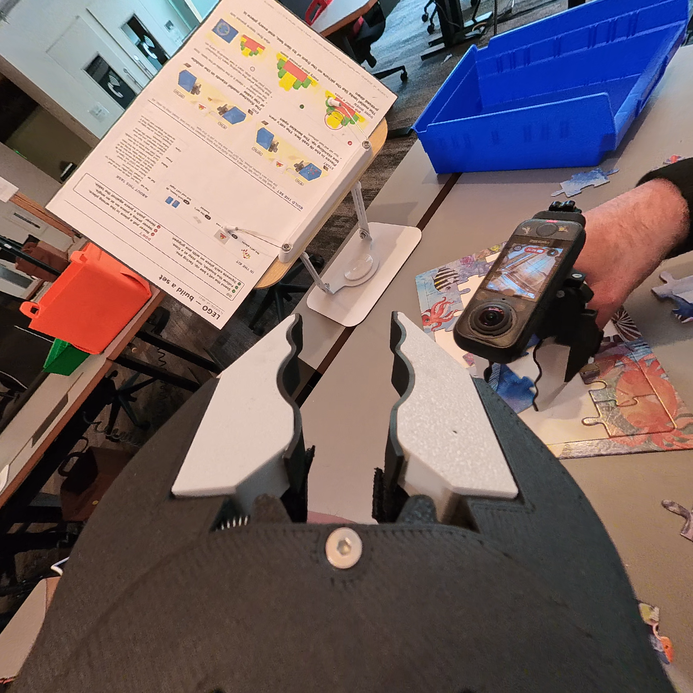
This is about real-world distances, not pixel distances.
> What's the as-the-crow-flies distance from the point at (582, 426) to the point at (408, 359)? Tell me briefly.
11.6 inches or so.
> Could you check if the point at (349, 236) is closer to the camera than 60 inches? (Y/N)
Y
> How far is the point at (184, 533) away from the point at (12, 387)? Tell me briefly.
Roughly 120.5 inches in a straight line.
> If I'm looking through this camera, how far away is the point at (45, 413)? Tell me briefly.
57.3 inches, roughly.
